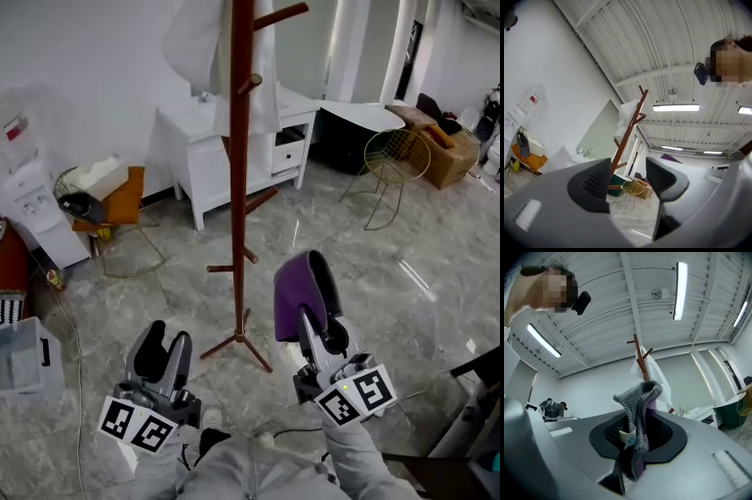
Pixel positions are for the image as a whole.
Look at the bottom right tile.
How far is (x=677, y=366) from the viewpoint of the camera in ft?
6.015

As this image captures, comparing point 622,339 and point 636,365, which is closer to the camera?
point 636,365

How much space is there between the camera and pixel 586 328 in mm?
1463

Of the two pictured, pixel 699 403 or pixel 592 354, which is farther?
pixel 592 354

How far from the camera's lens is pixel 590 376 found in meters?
2.408

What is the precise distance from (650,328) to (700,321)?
1512 millimetres

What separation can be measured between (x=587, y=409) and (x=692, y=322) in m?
3.930

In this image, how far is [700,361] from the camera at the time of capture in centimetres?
158.8

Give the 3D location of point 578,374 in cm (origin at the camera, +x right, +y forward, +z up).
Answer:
(-188.7, 261.5, 5.3)

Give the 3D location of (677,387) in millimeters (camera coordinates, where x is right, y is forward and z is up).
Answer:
(1217, 1565, -299)

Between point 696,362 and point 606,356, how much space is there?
300.0cm

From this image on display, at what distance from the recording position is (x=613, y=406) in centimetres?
158.9

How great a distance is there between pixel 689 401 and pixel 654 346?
1819mm

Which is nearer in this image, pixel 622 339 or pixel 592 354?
pixel 622 339

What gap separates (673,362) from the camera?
1928 mm

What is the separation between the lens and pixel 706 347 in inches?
66.71

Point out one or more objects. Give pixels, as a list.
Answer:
- cloth (638,421)
- rack (641,361)

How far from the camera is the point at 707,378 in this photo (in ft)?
4.537
